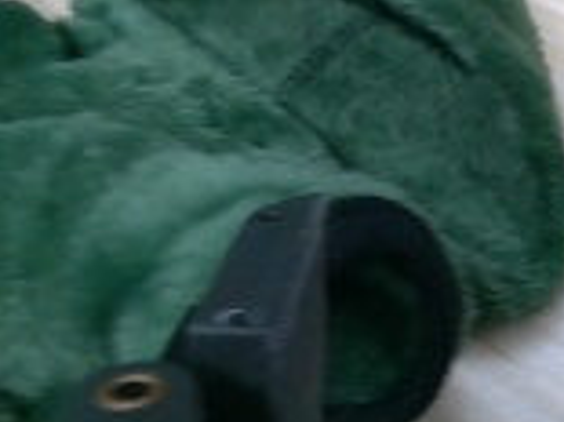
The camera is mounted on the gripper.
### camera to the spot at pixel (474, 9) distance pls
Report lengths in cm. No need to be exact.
16 centimeters

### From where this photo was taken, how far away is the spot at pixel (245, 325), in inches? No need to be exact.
3 inches

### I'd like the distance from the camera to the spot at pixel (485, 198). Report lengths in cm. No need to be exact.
17 centimeters

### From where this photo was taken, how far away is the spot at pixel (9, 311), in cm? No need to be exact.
14 centimeters

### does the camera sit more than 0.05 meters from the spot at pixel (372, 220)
yes

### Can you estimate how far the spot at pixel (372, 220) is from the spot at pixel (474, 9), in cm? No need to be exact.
7 centimeters

